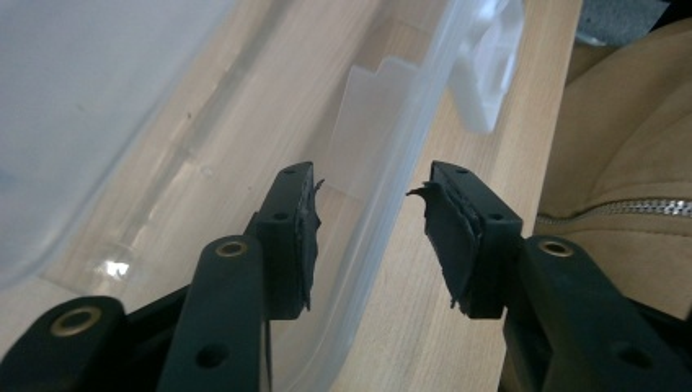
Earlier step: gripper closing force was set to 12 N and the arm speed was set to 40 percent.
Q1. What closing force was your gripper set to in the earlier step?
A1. The gripper closing force was set to 12 N.

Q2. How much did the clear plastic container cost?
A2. I can't tell what the container cost from a photo.

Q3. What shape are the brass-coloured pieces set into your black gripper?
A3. Round, like small rings.

Q4. Is the distance from the camera to the white latch at <488, 69> greater than the distance to the spot at <59, 62>? Yes or no?
A4. No

Q5. distance from camera to the spot at <149, 214>?
A5. 16cm

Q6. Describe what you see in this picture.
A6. My two black gripper fingers are open around the side wall of a clear plastic container on a light wood-grain surface, with brown zippered fabric on the right.

Q7. How far from the camera would you say the spot at <492, 97> is?
A7. 14cm

Q8. Which is further into the scene, the spot at <323, 26> or the spot at <353, 350>?
A8. The spot at <323, 26>

